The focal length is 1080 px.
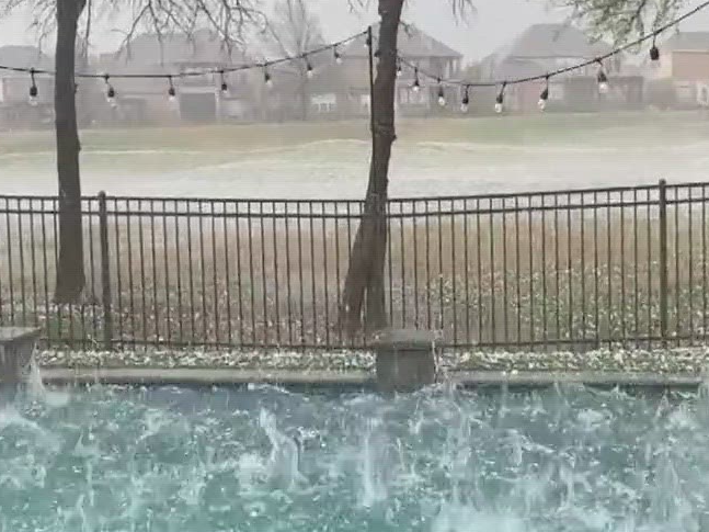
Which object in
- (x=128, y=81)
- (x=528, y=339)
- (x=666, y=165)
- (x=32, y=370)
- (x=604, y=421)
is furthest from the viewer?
(x=128, y=81)

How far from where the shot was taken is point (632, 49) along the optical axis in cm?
1368

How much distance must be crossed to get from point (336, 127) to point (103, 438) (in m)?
9.94

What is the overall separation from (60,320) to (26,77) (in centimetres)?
804

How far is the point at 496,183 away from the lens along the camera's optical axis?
1602cm

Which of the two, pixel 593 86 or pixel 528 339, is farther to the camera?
pixel 593 86

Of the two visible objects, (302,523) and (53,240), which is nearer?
(302,523)

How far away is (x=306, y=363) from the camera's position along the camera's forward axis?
34.5 feet

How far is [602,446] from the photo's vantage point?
7.58m

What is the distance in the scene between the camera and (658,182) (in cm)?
1108

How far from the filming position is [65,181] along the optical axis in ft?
46.6

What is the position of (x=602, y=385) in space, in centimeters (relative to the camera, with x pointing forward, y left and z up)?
(907, -208, -99)

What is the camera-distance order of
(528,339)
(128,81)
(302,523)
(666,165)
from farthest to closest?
1. (128,81)
2. (666,165)
3. (528,339)
4. (302,523)

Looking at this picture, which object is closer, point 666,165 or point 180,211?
point 180,211

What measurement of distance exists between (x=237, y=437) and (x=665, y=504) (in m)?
3.22

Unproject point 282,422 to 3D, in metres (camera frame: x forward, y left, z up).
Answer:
(8.47, 0.55, -1.20)

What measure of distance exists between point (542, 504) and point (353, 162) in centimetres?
1197

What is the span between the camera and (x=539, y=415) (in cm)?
847

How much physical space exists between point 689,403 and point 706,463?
1.63m

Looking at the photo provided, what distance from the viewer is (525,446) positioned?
7.64m

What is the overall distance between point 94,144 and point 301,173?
343cm

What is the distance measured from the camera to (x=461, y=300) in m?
14.6

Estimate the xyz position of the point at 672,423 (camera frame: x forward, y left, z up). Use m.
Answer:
(8.03, -2.37, -1.16)
